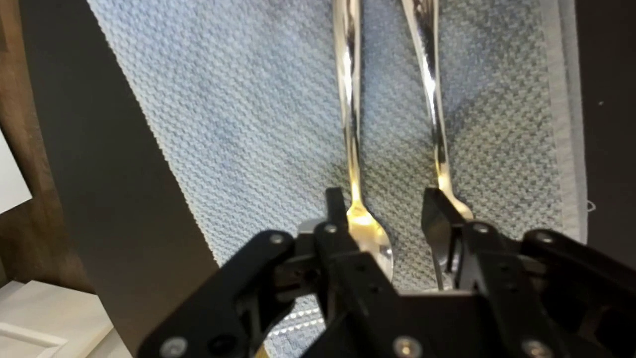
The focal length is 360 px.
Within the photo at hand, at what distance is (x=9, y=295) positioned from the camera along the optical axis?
4.938 ft

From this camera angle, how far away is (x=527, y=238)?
119 millimetres

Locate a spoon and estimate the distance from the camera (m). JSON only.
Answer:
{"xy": [369, 234], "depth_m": 0.203}

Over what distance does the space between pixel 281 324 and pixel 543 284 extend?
17.5 cm

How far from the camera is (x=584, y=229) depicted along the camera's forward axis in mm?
187

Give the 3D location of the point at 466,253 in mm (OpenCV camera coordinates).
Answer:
(46, 23, 115)

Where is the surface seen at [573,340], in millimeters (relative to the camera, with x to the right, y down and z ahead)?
(56, 36, 81)

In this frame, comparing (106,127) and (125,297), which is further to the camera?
(125,297)

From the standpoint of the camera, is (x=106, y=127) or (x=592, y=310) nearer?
(x=592, y=310)

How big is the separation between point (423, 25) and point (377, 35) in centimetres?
2.0

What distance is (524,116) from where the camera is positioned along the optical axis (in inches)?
6.58

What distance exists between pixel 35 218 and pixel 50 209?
0.338 ft

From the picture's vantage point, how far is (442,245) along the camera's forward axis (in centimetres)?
14.3

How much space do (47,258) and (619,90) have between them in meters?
1.870

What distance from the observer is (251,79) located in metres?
0.186

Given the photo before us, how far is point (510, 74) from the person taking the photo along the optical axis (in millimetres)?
161

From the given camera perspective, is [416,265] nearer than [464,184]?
No

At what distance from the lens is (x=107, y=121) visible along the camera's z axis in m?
0.224
